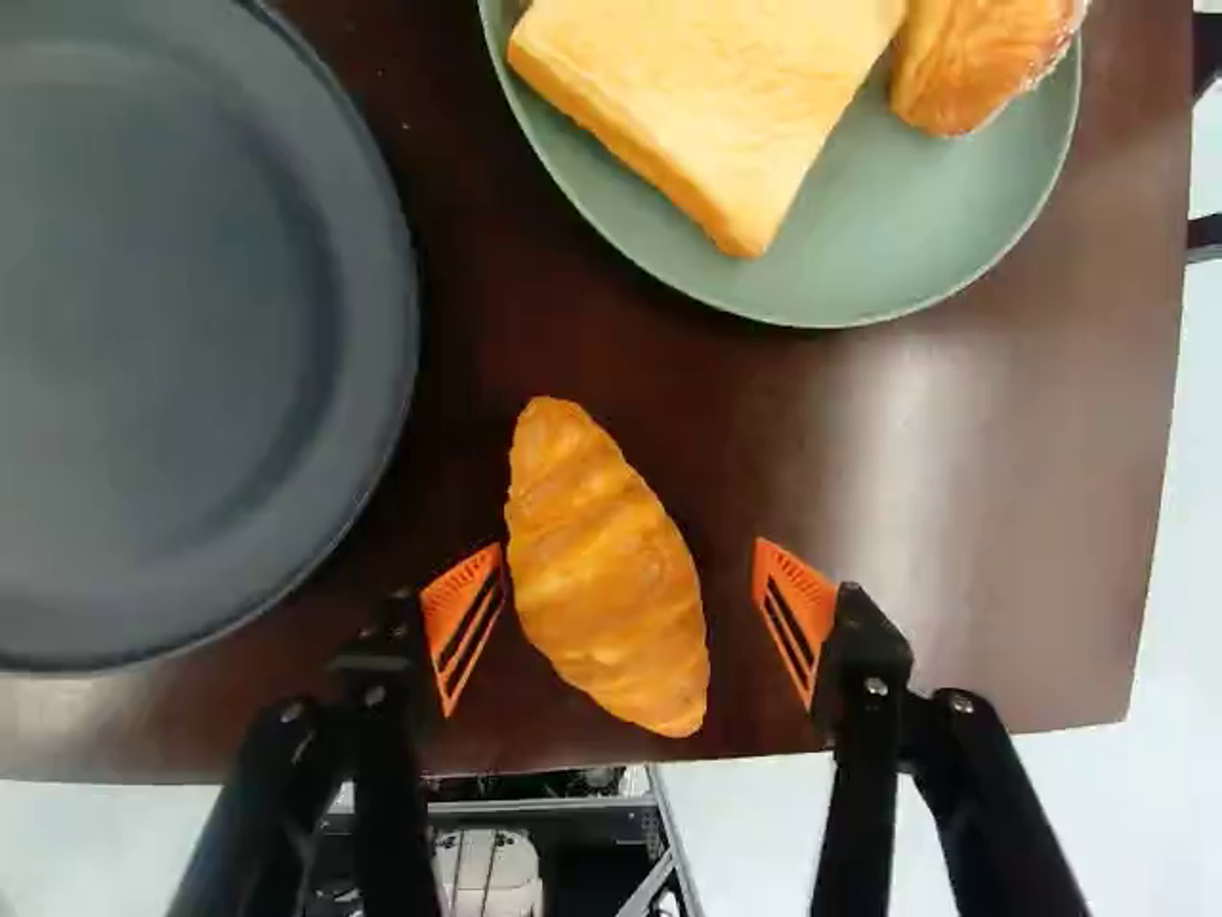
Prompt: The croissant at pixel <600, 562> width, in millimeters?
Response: roughly 62 millimeters

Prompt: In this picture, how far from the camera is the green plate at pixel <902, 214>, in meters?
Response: roughly 0.196 meters

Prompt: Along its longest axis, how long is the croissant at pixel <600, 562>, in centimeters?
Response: roughly 11.9 centimeters

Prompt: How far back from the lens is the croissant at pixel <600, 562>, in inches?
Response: roughly 6.0 inches

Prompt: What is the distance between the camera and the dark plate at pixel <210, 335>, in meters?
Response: roughly 0.160 meters

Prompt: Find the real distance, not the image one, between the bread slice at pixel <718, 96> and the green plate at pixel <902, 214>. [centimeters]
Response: roughly 9.7 centimeters

